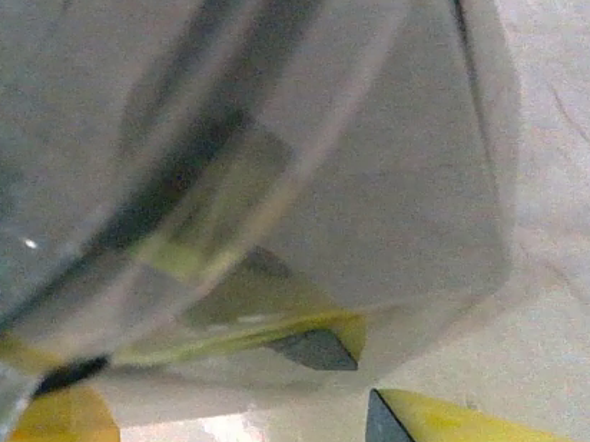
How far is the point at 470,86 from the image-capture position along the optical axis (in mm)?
108

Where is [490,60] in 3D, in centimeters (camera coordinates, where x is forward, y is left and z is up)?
(11.0, -3.7, 3.0)

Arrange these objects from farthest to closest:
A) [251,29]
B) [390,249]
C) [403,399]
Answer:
[251,29]
[390,249]
[403,399]

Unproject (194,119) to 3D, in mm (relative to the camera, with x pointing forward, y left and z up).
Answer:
(129, 24, 24)

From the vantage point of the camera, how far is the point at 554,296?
4.19 inches

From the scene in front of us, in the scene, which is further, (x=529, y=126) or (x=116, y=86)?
(x=116, y=86)

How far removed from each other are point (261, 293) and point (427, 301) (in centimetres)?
3.2

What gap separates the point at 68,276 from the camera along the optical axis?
13.6 centimetres

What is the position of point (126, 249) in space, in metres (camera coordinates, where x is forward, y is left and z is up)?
(0.130, 0.040, -0.007)

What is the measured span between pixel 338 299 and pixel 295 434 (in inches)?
1.30

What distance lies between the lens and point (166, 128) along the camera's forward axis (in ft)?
0.43

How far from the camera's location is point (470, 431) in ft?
0.25

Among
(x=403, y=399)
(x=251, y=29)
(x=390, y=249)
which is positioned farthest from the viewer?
(x=251, y=29)

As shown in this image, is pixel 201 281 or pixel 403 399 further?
pixel 201 281

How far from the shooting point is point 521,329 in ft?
0.35

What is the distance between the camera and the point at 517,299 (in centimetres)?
10.9

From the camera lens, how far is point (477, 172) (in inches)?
4.14

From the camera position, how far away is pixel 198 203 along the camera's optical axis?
0.12 metres

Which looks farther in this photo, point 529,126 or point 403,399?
point 529,126

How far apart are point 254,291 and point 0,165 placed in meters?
0.09

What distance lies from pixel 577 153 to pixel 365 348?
5.3 cm

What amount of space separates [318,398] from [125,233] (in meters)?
0.06

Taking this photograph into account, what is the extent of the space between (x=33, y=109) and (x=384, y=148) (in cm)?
9.7
